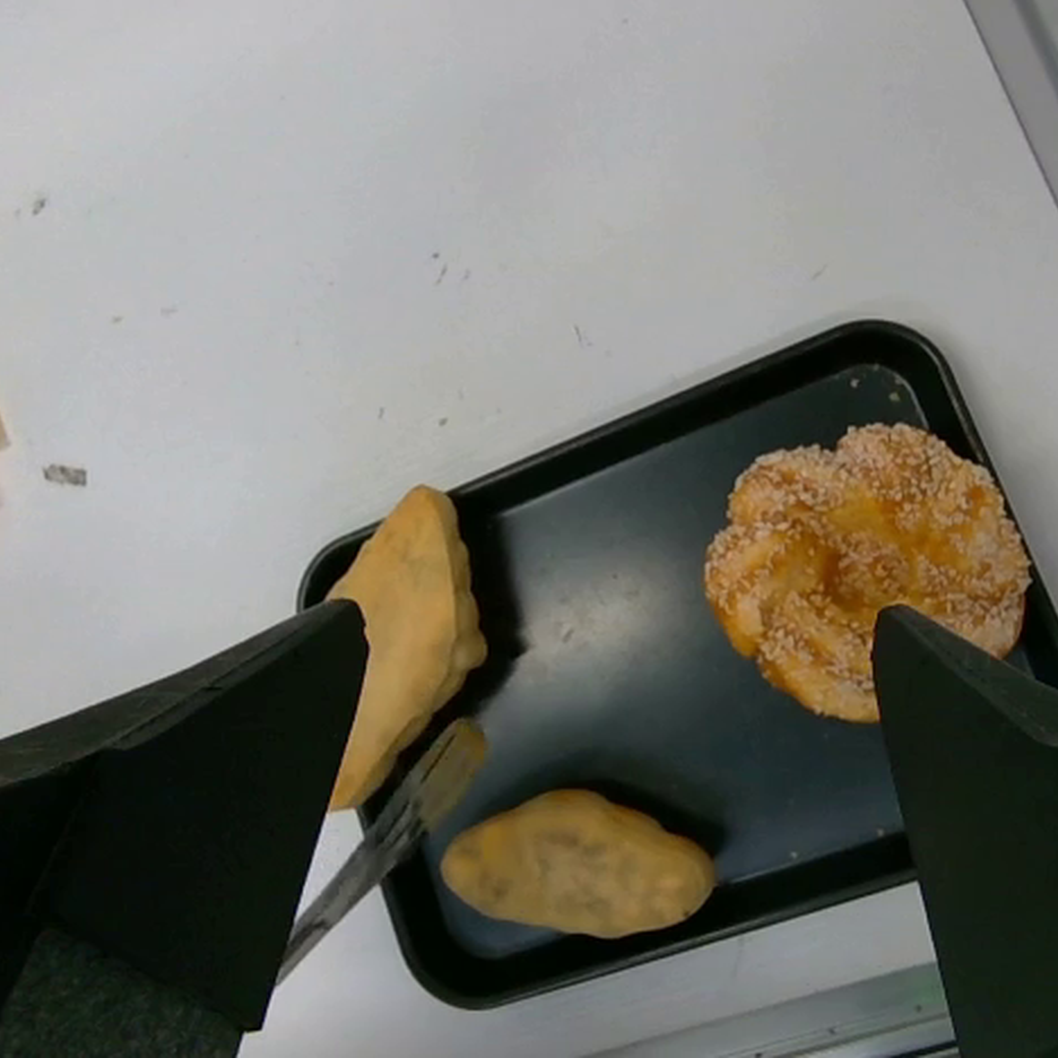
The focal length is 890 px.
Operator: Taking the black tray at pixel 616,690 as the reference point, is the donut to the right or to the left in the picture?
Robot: right
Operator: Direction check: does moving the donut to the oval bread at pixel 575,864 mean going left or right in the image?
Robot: left
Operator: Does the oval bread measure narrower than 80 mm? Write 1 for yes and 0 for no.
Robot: 1
